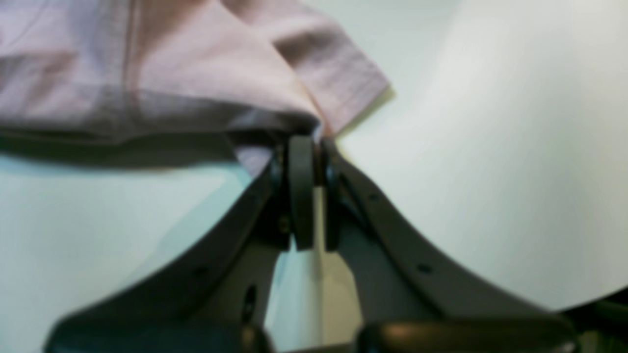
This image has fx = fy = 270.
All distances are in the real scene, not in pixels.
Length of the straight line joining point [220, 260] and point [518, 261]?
16.1 cm
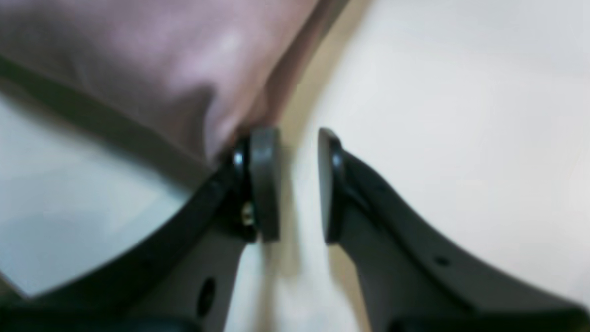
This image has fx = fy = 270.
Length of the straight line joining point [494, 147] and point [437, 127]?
3.2 cm
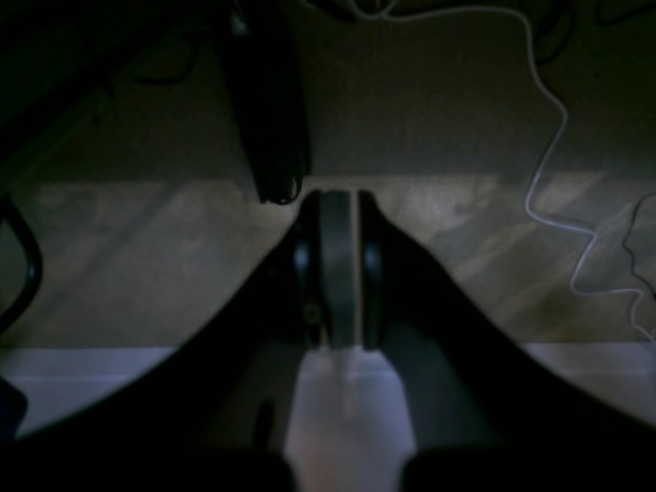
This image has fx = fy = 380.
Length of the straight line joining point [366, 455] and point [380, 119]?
81.7 cm
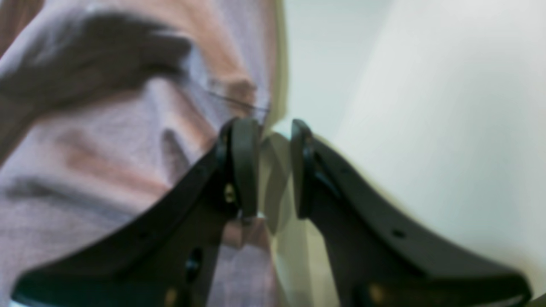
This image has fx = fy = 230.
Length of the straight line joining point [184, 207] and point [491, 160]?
16.1 cm
